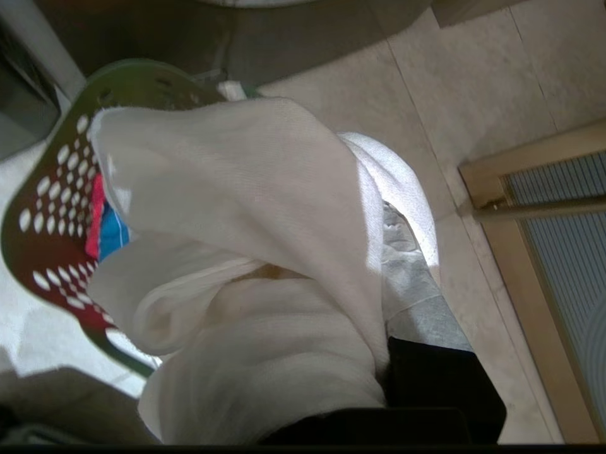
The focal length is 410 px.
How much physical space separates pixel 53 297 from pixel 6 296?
0.333 m

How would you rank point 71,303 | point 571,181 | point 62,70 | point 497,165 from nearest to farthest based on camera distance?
1. point 71,303
2. point 62,70
3. point 571,181
4. point 497,165

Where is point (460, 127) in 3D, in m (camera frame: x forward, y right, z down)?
(0.863, 0.338, -0.215)

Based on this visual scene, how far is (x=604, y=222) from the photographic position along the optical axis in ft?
1.976

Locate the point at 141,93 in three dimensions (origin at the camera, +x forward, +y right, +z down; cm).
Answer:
(47.6, -18.5, -15.3)

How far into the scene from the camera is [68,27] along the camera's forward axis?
1.353 ft

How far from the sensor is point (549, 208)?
615 millimetres

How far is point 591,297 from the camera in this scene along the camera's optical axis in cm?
68.1

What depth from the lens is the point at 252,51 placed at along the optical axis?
59.1 centimetres

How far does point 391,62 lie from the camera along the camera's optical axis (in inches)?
32.60

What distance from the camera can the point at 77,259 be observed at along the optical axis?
531 mm

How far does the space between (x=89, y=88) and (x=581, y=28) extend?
3.588ft

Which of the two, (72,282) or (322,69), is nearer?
(72,282)

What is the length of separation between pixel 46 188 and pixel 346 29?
49.1cm

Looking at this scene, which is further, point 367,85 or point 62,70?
point 367,85

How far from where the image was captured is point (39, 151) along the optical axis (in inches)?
26.15

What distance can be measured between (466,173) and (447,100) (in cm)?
16.2

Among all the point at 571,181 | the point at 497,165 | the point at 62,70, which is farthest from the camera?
the point at 497,165

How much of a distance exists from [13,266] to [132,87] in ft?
0.722

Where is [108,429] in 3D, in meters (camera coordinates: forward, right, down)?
(0.668, -0.312, 0.327)

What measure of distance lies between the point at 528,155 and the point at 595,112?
473 mm

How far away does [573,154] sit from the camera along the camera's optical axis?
23.33 inches

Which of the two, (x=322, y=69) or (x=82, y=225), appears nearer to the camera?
(x=82, y=225)
